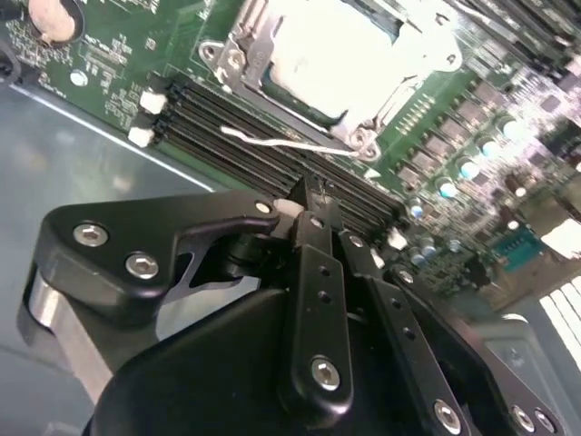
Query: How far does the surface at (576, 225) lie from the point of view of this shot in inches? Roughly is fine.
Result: 7 inches.
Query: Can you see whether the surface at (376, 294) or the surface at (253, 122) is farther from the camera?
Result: The surface at (253, 122).
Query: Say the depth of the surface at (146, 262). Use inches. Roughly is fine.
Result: 3 inches.
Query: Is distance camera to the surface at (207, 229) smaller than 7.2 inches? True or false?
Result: True.
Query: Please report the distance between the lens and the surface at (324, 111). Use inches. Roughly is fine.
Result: 7 inches.
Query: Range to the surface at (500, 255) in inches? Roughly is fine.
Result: 9 inches.
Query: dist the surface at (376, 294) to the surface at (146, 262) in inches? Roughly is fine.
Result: 2 inches.
